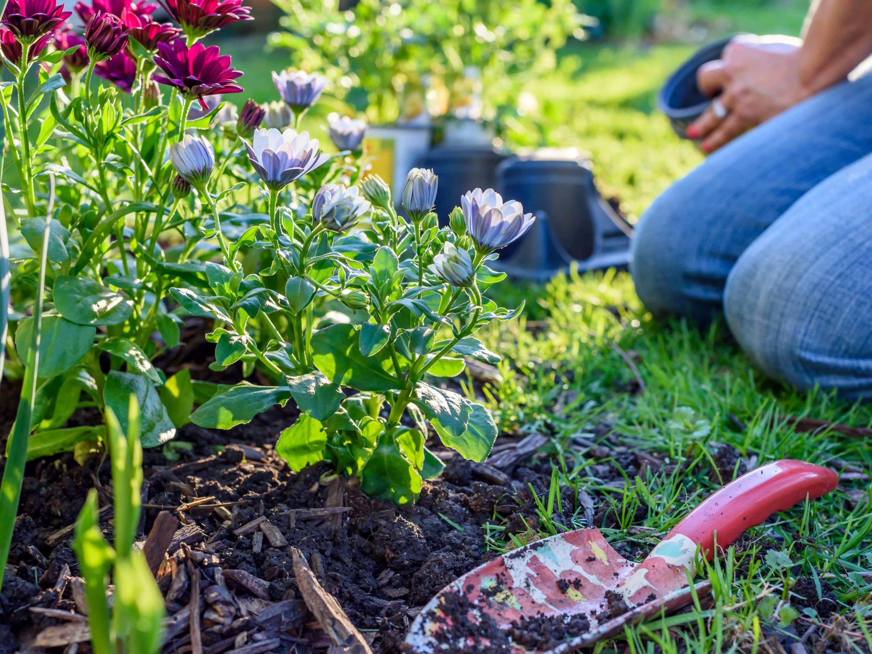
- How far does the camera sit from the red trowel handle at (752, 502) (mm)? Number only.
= 735
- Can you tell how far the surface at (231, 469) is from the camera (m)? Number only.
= 0.799
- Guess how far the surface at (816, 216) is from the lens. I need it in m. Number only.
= 0.989
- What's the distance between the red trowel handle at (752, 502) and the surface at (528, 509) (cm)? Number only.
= 14.6
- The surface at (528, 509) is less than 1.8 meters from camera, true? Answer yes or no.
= Yes
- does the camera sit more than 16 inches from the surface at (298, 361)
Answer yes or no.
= Yes
